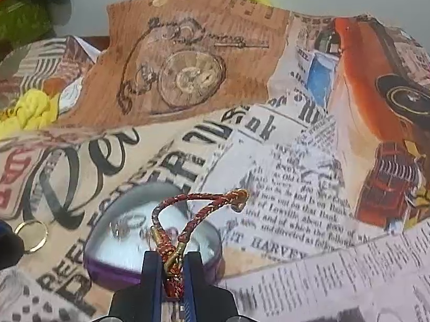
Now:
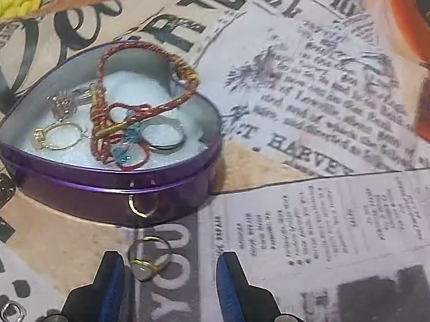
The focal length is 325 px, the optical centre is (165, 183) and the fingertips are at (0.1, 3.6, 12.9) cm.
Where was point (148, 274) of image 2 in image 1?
out of view
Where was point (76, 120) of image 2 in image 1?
[131, 239]
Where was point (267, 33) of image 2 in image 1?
[248, 160]
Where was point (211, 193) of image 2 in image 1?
[217, 279]
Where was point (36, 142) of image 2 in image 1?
[106, 254]
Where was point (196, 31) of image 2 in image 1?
[199, 164]
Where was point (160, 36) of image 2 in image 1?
[174, 171]
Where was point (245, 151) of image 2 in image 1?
[236, 251]
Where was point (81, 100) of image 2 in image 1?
[131, 225]
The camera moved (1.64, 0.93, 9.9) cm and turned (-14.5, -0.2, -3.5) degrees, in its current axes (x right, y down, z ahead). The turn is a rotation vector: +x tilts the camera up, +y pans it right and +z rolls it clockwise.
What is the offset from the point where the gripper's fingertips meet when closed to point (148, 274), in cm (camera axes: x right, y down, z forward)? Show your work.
In image 1: out of view, so can't triangulate
Estimated depth ≈ 12.9 cm
Right of the camera = (x - centre x) · depth / focal length = (148 - 165) · 12.9 / 325 = -0.7 cm
Down from the camera = (y - centre y) · depth / focal length = (274 - 183) · 12.9 / 325 = 3.6 cm
From the fingertips = (right, down, depth) - fingertips = (-0.7, 3.6, 12.9) - (0.1, 3.6, 12.9) = (-0.8, 0.0, 0.0) cm
Is that point where the fingertips would close? yes
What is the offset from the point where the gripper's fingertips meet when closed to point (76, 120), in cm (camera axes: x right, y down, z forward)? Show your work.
In image 1: (131, 239)
Lens distortion: small
Without the rotation = (131, 239) rotated by (14.5, 0.2, 3.5) degrees = (132, 154)
Disparity in x = 132 - 76 = 56 px
Pixels from centre = 132 - 165 = -33 px
Depth = (focal length · move right - pixels from centre · move ahead) / disparity = (325 · 1.64 - (-33) · 9.9) / 56 = (533 - (-326.7)) / 56 = 859.7 / 56 = 15.4 cm
Right of the camera ≈ -4.4 cm
Down from the camera ≈ -3.1 cm
From the fingertips = (right, down, depth) - fingertips = (-4.4, -3.1, 15.4) - (0.1, 3.6, 12.9) = (-4.5, -6.7, 2.5) cm
Is that point where the fingertips would close? no
